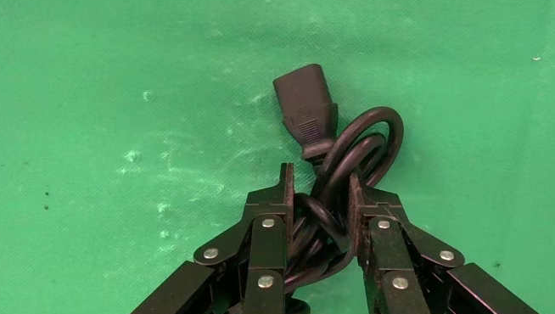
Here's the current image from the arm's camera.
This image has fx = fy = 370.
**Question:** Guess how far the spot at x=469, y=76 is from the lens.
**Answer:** About 238mm.

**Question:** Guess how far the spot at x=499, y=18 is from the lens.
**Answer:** About 233mm.

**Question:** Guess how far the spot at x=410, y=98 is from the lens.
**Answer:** About 240mm.

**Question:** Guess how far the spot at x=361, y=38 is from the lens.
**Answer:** About 237mm.

